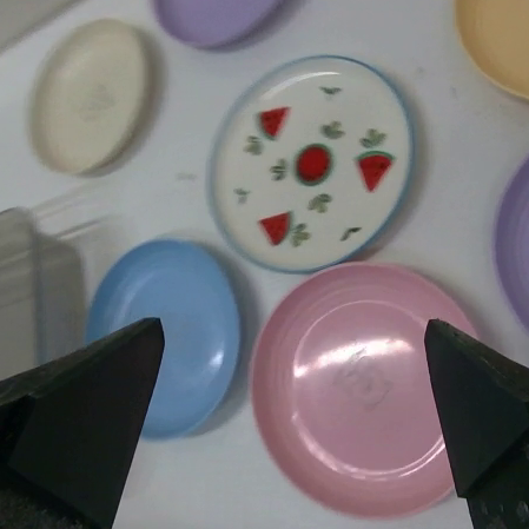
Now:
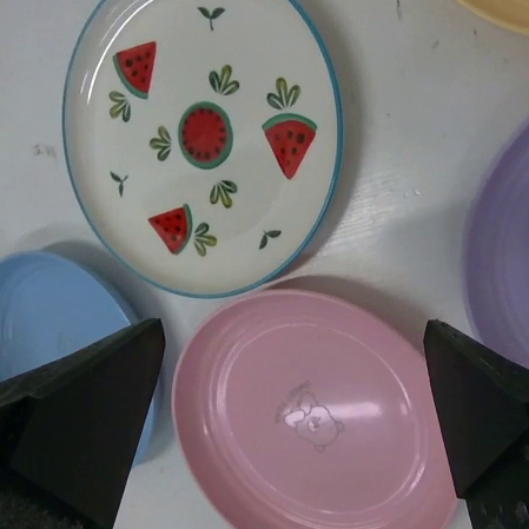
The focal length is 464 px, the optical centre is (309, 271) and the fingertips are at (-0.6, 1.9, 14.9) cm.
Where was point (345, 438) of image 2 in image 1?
[391, 399]
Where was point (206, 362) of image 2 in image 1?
[285, 329]
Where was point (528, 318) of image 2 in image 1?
out of view
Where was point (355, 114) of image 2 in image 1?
[421, 153]
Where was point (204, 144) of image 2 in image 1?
[311, 170]
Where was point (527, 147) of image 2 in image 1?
out of view
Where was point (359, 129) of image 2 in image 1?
[424, 164]
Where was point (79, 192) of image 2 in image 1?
[213, 198]
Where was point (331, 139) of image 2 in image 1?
[403, 165]
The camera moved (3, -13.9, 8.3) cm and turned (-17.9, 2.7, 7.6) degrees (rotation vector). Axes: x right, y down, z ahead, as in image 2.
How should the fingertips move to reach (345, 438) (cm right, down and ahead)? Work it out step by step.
Match in image 1: (391, 399)
Lens distortion: small
Corrected for the turn = (391, 399) rotated by (17.9, -2.7, -7.6) degrees = (372, 241)
Shift in y = 241 - 438 = -197 px
Pixels from centre = 241 - 271 = -30 px
Depth = (focal length × move down - pixels from centre × move ahead) / shift = (464 × (-13.9) - (-30) × 8.3) / (-197) = (-6449.6 - (-249)) / (-197) = -6200.6 / (-197) = 31.5 cm
Right of the camera = (x - centre x) × depth / focal length = (345 - 309) × 31.5 / 464 = 2.4 cm
Down from the camera = (y - centre y) × depth / focal length = (438 - 271) × 31.5 / 464 = 11.3 cm
From the fingertips = (right, down, depth) - fingertips = (2.4, 11.3, 31.5) - (-0.6, 1.9, 14.9) = (3.0, 9.4, 16.6) cm
Is that point where the fingertips would close? no
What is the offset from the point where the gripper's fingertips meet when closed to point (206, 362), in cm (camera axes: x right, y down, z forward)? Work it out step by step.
Match in image 1: (285, 329)
Lens distortion: small
Corrected for the turn = (285, 329) rotated by (17.9, -2.7, -7.6) degrees = (261, 187)
Shift in y = 187 - 362 = -175 px
Pixels from centre = 187 - 271 = -84 px
Depth = (focal length × move down - pixels from centre × move ahead) / shift = (464 × (-13.9) - (-84) × 8.3) / (-175) = (-6449.6 - (-697.2)) / (-175) = -5752.4 / (-175) = 32.9 cm
Right of the camera = (x - centre x) × depth / focal length = (206 - 309) × 32.9 / 464 = -7.3 cm
Down from the camera = (y - centre y) × depth / focal length = (362 - 271) × 32.9 / 464 = 6.5 cm
From the fingertips = (right, down, depth) - fingertips = (-7.3, 6.5, 32.9) - (-0.6, 1.9, 14.9) = (-6.7, 4.6, 18.0) cm
Is that point where the fingertips would close? no
